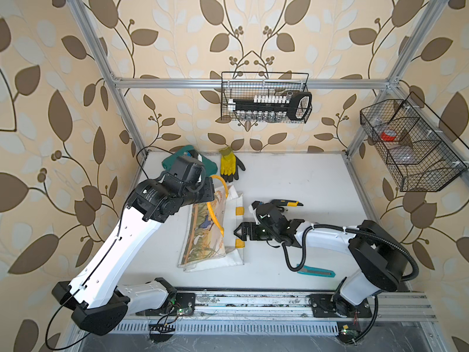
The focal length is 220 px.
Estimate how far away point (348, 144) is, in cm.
121.7
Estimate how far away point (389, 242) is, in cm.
43.4
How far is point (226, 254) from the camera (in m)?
0.703
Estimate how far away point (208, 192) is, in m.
0.578
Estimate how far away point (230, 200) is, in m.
0.912
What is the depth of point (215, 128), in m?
1.130
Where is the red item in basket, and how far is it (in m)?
(388, 135), 0.819 m
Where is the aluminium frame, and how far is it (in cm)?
(451, 155), 64.5 cm
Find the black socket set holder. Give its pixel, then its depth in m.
(296, 105), 0.848 m
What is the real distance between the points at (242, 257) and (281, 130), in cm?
68.1
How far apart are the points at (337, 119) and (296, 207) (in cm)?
49.7
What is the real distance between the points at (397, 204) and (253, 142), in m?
0.722
